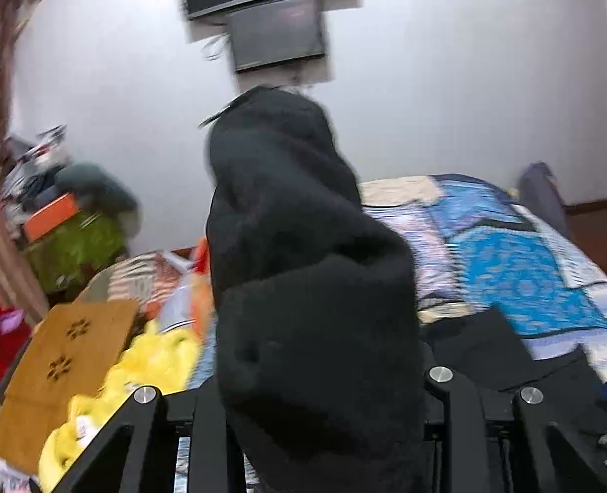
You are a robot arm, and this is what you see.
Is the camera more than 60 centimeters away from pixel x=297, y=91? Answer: Yes.
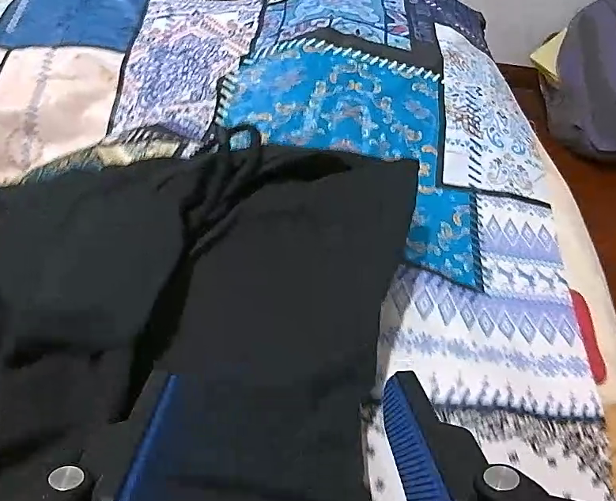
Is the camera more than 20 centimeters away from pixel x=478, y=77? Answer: Yes.
